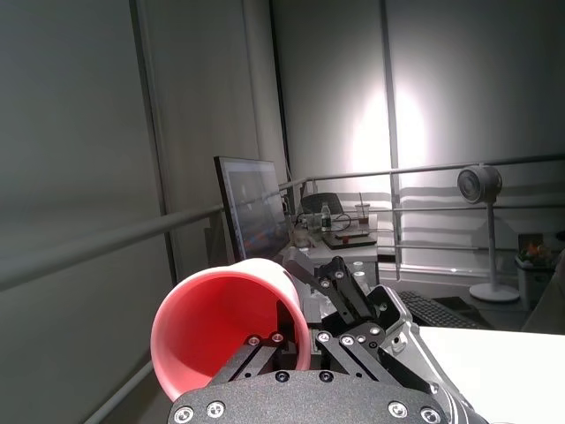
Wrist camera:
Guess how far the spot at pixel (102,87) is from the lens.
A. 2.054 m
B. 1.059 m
B.
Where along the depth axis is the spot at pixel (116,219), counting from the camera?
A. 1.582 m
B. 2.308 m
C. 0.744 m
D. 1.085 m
D.
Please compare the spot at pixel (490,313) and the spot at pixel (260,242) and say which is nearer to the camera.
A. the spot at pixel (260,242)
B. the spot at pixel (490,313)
A.
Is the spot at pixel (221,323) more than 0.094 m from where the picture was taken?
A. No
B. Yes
B.
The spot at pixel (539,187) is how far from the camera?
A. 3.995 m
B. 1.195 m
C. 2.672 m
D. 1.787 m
C.
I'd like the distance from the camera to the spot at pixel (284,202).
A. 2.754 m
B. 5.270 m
A.
